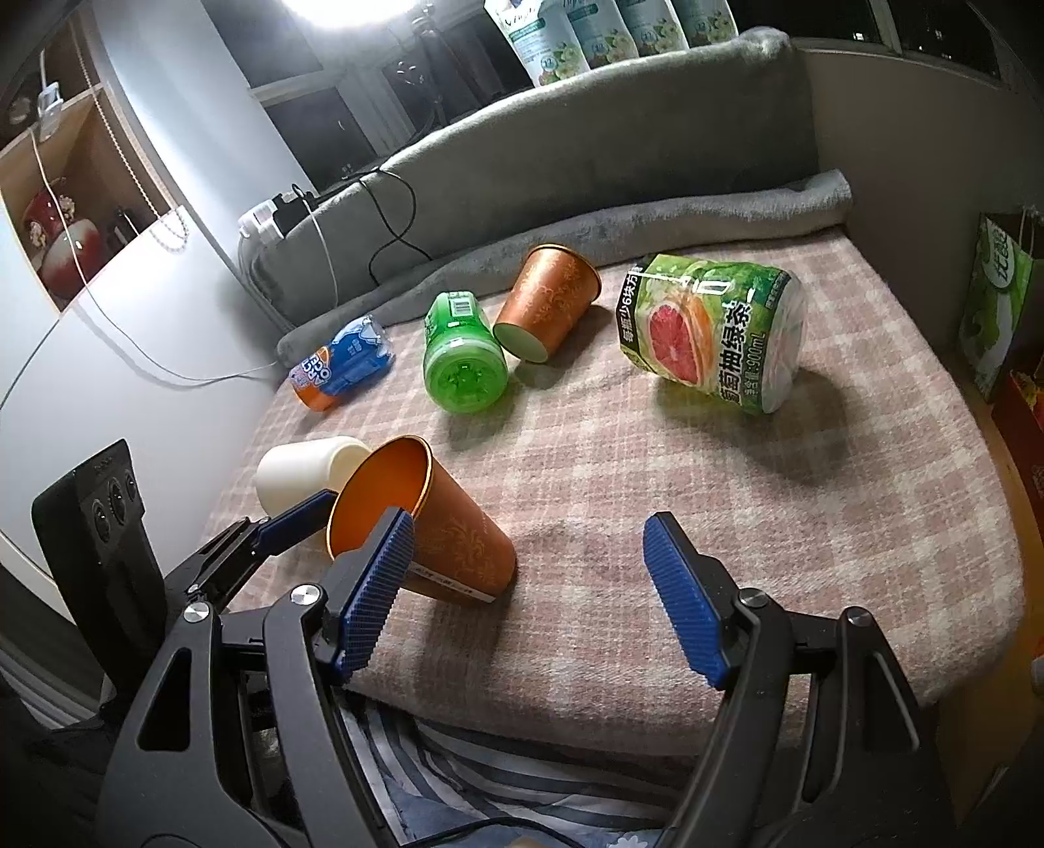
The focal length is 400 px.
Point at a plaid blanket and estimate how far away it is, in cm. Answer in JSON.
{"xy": [832, 525], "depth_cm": 14.8}
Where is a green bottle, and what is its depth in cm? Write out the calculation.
Pixel: (465, 369)
Endpoints: (425, 352), (502, 352)
Apparent size = 502 − 425 = 77 px
Physical size ≈ 5.8 cm
Depth = focal length × physical size / apparent size = 400 × 5.8 / 77 = 30.1 cm
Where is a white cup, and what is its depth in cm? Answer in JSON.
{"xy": [291, 472], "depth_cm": 25.7}
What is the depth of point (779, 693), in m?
0.045
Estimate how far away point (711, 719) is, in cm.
12.2
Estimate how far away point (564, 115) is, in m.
0.318
